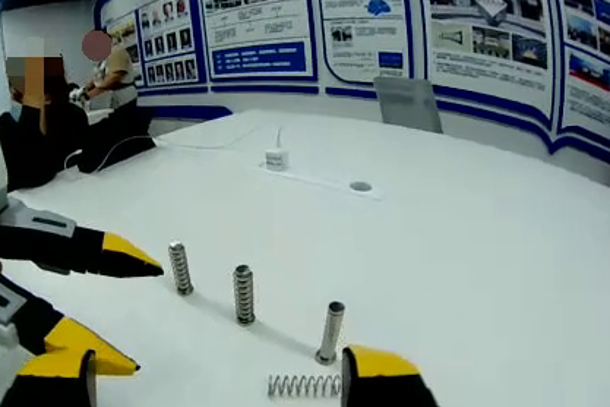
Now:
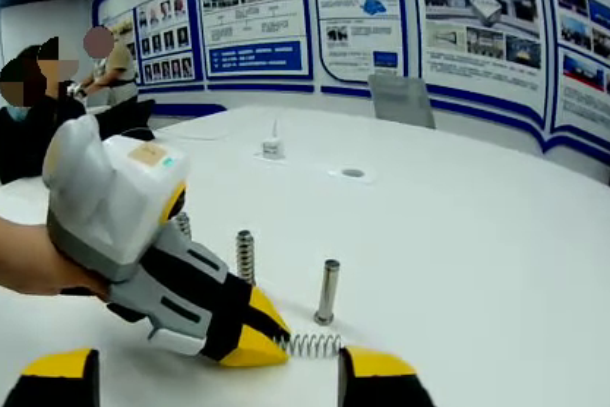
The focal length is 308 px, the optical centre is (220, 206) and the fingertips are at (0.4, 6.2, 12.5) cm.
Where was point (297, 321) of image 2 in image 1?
[298, 358]
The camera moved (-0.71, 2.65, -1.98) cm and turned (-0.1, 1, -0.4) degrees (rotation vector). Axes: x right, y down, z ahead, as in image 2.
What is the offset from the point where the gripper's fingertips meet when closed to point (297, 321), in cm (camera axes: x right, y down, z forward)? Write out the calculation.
In image 1: (298, 358)
Lens distortion: too large to triangulate
Estimated depth ≈ 23.5 cm
Right of the camera ≈ 6.3 cm
Down from the camera ≈ 9.4 cm
From the fingertips = (right, down, depth) − fingertips = (6.3, 9.4, 23.5) − (0.4, 6.2, 12.5) = (5.9, 3.2, 11.0) cm
Would closing now pinch that exact spot? no
